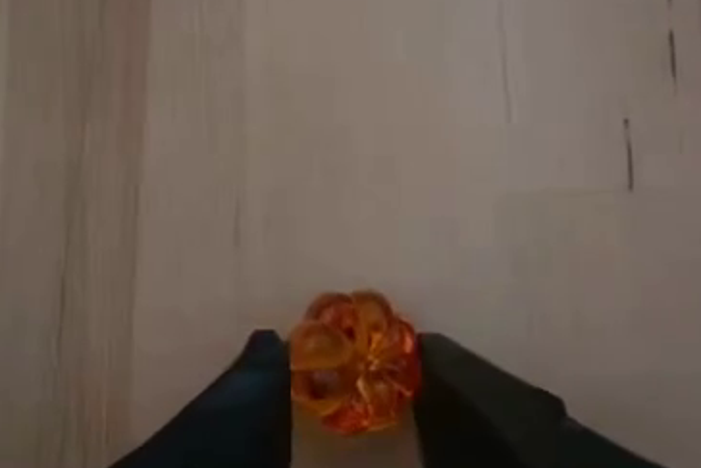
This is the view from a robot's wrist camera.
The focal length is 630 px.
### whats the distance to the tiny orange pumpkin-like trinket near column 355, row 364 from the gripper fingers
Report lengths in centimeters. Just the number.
1.7

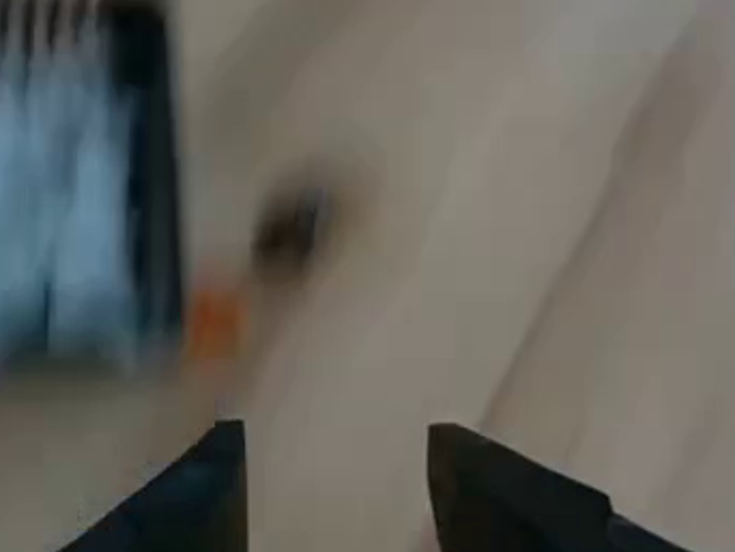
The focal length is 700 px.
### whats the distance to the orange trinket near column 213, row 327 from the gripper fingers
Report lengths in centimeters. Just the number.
12.5

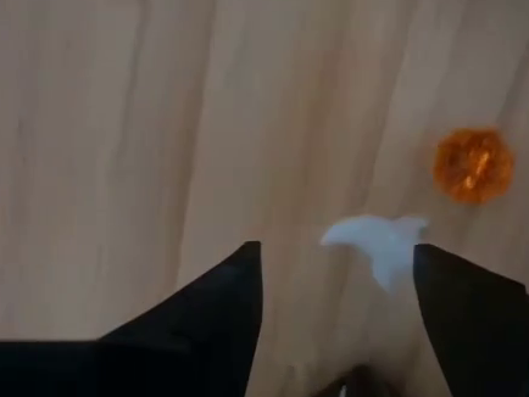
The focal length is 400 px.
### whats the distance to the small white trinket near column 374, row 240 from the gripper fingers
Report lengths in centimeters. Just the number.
2.4

